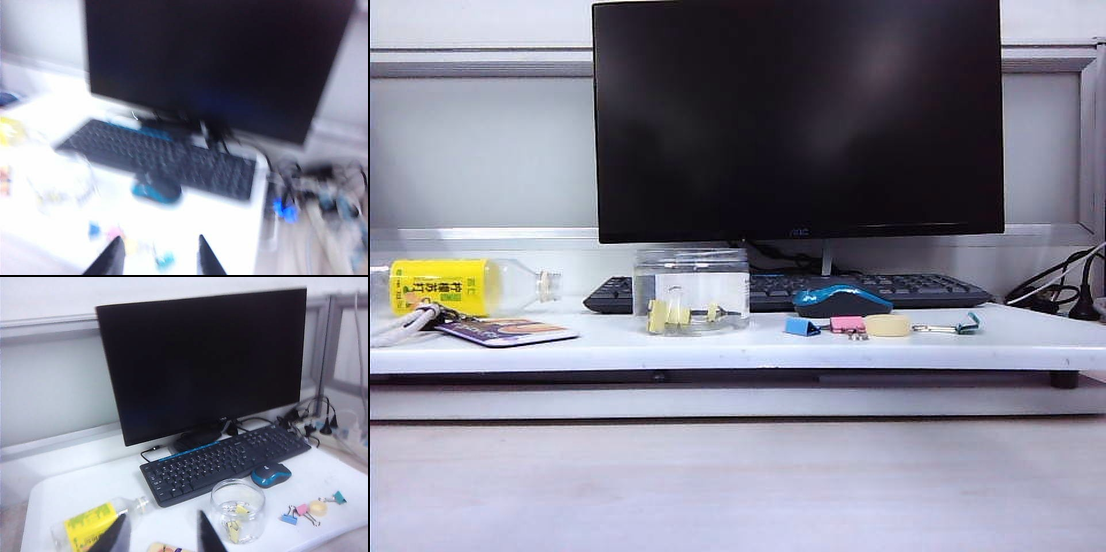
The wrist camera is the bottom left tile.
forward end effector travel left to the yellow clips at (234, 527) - 0.258 metres
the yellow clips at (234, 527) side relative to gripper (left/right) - right
